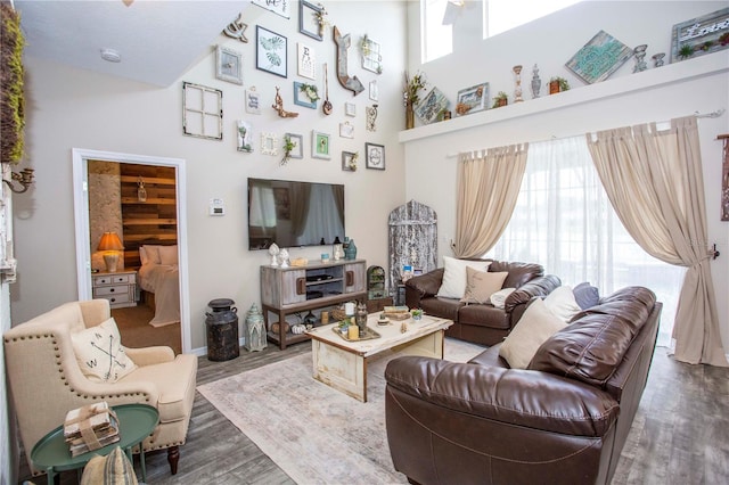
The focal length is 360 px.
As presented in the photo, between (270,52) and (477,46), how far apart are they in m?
2.99

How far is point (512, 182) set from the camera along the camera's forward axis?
479 centimetres

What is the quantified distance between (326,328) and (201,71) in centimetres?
297

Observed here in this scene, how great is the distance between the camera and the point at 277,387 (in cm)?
303

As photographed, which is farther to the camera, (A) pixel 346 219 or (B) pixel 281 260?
(A) pixel 346 219

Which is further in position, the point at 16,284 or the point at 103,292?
the point at 103,292

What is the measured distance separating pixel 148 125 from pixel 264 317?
2387 mm

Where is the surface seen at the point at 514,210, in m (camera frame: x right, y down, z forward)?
(2.03, -0.44, 4.86)

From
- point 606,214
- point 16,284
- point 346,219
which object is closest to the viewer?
point 16,284

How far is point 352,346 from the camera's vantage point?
2771 mm

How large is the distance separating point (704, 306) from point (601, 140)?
6.42ft

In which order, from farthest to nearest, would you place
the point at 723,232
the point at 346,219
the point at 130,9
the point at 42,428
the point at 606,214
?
the point at 346,219
the point at 606,214
the point at 723,232
the point at 130,9
the point at 42,428

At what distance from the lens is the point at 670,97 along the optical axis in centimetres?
369

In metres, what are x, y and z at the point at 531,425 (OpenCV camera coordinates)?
(0.61, 0.66, 1.31)

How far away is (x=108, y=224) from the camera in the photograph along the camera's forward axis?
20.0ft

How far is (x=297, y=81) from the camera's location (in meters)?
4.57

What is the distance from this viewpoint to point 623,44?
404 centimetres

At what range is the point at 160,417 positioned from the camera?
194 cm

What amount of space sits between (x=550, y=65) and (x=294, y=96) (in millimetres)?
3275

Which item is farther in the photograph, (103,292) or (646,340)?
(103,292)

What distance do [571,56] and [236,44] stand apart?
3.98 m

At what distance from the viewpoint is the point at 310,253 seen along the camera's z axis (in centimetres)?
484

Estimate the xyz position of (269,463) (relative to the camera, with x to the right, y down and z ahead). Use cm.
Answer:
(-55, 128, 209)
